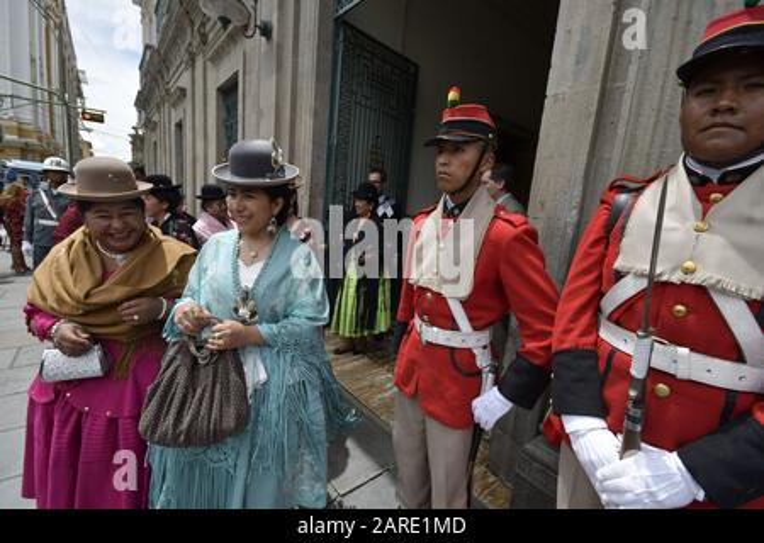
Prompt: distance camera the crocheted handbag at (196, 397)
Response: 1.26 m.

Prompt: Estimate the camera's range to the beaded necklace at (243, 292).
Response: 1.35 m.

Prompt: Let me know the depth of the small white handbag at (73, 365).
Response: 1.29 m.

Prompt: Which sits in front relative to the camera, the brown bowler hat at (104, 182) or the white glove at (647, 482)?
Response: The white glove.

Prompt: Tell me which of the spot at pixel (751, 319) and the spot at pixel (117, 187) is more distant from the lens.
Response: The spot at pixel (117, 187).

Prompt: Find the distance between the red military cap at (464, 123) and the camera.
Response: 1.28 m.

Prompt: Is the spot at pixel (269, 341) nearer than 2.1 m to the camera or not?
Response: Yes.

